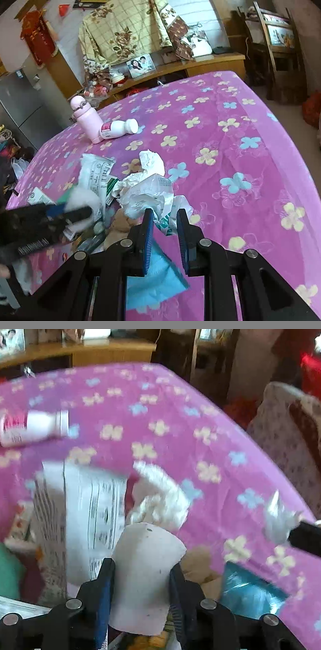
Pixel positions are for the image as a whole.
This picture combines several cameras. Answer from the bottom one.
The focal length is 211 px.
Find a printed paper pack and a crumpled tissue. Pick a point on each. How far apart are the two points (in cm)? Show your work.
Printed paper pack: at (81, 511), depth ≈ 15.0 cm
Crumpled tissue: at (160, 497), depth ≈ 20.9 cm
Gap across the image ≈ 6.4 cm
Depth gap = 20.9 − 15.0 = 5.9 cm
Distance = √(gap across the image² + depth gap²) = √(6.4² + 5.9²) = 8.7 cm
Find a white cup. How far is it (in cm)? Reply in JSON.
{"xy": [146, 586], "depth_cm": 10.3}
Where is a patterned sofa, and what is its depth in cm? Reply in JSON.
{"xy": [314, 456], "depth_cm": 58.3}
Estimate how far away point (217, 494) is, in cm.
26.6
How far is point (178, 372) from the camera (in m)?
1.184
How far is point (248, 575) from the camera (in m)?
0.175
